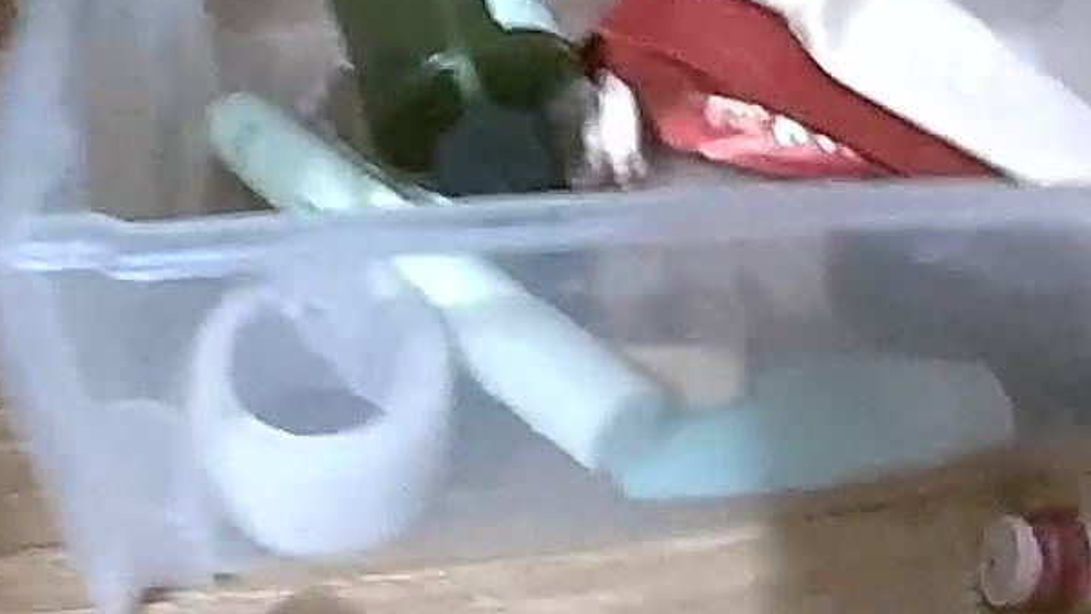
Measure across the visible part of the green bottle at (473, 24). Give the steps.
Actual size ≈ 3.8 cm
Edges: (345, 57), (549, 5)
Size in pixels = √((549 − 345)² + (57 − 5)²) = 211 px
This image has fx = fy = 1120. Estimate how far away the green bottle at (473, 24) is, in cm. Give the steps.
Depth = focal length × actual size / size in pixels = 1120 × 3.8 / 211 = 20.2 cm
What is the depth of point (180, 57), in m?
0.224
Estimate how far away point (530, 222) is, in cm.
11.1
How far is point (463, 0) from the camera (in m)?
0.187
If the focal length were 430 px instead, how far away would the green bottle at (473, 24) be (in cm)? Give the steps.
Depth = focal length × actual size / size in pixels = 430 × 3.8 / 211 = 7.7 cm
